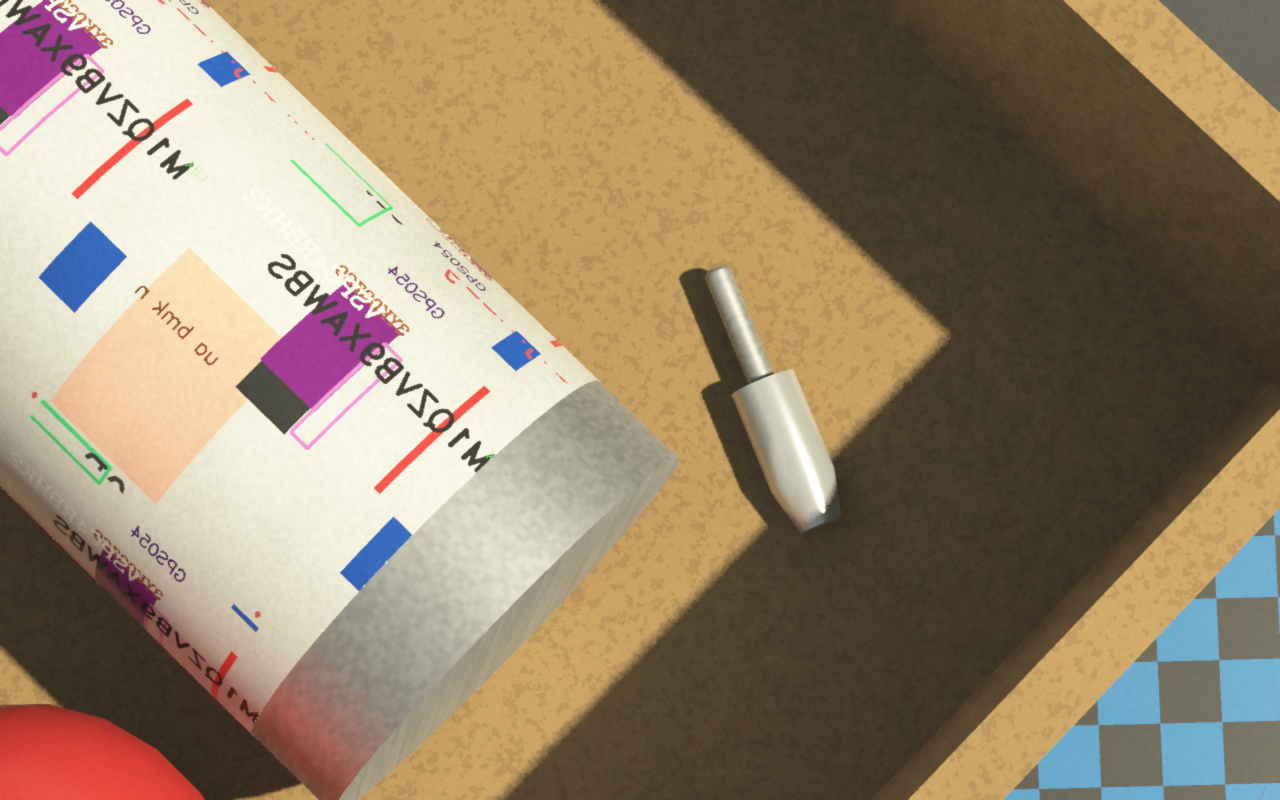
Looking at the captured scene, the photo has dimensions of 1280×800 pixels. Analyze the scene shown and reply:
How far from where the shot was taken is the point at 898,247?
477mm

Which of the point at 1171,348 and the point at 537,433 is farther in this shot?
the point at 1171,348

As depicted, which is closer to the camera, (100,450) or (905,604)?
(100,450)

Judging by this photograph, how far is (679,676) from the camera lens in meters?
0.469

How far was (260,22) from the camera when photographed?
48.1cm

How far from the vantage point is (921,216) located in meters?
0.478

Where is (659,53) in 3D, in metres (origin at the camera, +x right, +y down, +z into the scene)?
(0.003, -0.051, 0.481)

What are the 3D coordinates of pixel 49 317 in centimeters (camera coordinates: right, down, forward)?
(-7.5, -1.0, 41.0)

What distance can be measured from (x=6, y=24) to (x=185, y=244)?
3.7 centimetres

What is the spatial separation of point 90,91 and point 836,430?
12.3 cm

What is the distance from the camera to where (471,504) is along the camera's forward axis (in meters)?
0.406

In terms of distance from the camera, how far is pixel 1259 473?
1.313 feet

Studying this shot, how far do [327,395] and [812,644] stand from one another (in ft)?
0.316

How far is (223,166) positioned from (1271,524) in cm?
16.4

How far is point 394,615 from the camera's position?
0.405m

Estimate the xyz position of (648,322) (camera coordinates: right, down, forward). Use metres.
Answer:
(0.001, -0.011, 0.475)

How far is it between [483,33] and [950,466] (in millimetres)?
94

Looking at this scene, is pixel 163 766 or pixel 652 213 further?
pixel 652 213

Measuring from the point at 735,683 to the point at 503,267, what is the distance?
7.0 centimetres

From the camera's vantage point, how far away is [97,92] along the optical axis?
0.415 m

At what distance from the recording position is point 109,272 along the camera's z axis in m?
0.409
